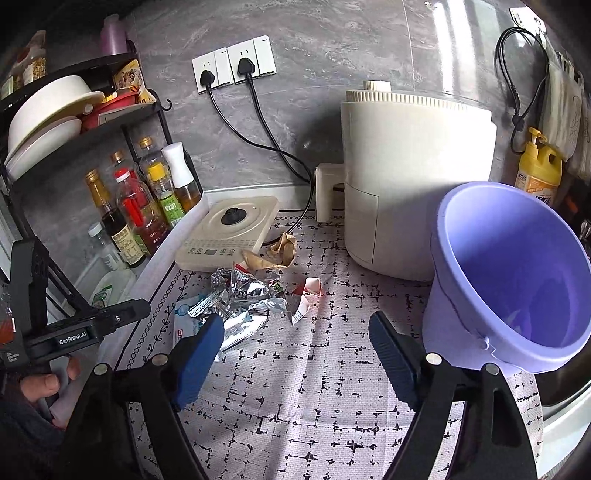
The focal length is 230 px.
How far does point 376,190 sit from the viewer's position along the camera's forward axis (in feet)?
0.796

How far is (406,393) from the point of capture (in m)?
0.067

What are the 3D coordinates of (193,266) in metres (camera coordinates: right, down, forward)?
(-0.183, 0.023, 0.378)

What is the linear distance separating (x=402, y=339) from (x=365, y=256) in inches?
9.35

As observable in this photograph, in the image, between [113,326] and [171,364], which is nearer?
[171,364]

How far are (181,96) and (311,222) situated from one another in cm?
42.5

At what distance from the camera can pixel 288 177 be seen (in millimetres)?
490

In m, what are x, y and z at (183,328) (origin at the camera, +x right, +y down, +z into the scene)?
(-0.158, 0.106, 0.280)

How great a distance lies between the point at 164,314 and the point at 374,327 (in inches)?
13.90

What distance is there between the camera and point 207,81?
337mm

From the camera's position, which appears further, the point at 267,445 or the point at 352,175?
the point at 352,175

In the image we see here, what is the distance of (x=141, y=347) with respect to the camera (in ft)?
0.926

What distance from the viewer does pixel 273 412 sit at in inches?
8.05

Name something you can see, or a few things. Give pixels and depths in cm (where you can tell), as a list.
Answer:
- tabletop [314, 387]: 22.5 cm
- purple bucket [516, 273]

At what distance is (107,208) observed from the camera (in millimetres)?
354

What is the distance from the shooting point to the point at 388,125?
0.611 feet

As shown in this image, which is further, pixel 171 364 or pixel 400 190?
pixel 400 190

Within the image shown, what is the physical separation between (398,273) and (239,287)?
221 millimetres
